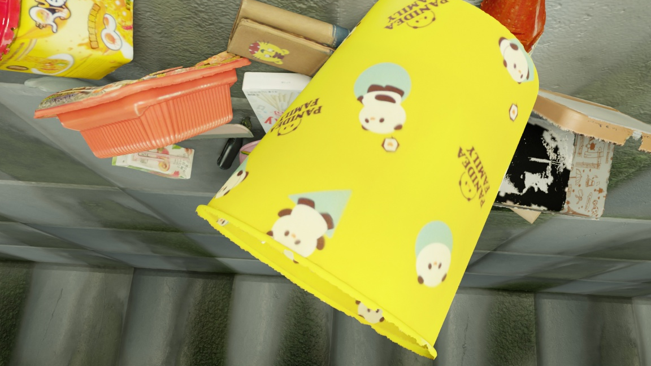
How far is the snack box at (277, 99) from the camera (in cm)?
69.9
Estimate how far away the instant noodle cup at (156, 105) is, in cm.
56.2
